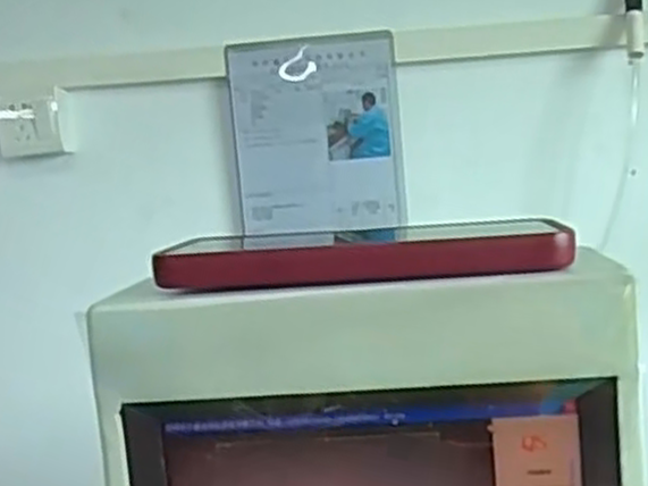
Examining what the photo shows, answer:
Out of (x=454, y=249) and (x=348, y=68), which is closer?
(x=454, y=249)

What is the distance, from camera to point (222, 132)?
1.148m

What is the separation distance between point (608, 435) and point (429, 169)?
32.34 inches

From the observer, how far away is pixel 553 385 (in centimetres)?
34.4

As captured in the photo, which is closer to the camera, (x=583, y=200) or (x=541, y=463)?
(x=541, y=463)

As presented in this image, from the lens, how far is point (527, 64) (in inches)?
43.85

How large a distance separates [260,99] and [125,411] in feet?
2.625

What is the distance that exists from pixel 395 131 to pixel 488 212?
0.531 ft

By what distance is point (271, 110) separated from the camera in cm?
111.9

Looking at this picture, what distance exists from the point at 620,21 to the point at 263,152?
0.466m

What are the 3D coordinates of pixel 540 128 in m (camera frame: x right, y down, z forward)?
(0.276, -0.145, 1.125)

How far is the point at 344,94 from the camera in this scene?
1113 millimetres

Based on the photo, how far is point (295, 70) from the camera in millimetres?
1102

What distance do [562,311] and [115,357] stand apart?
0.178 meters

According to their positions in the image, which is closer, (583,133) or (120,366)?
(120,366)

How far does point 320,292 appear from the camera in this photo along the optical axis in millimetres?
356

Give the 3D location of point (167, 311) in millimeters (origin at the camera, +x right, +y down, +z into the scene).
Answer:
(-63, 28, 360)

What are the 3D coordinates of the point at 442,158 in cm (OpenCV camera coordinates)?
(15.2, -10.9, 114.1)

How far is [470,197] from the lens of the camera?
3.764 ft

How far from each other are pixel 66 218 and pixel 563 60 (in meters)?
0.677

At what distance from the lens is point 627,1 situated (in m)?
1.066
